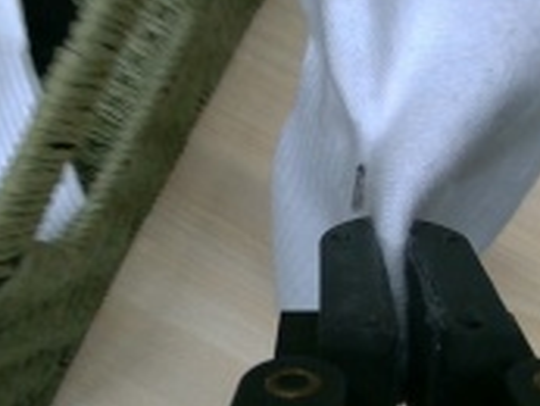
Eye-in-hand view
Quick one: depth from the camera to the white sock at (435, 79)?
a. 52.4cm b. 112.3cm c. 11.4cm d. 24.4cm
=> c. 11.4cm
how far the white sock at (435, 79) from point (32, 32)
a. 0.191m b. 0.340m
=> a. 0.191m
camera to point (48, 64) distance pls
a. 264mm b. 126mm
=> a. 264mm
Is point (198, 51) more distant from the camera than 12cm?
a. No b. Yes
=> b. Yes
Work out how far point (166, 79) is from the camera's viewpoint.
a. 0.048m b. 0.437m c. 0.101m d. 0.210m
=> d. 0.210m
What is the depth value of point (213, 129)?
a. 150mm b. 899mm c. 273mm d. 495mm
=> c. 273mm
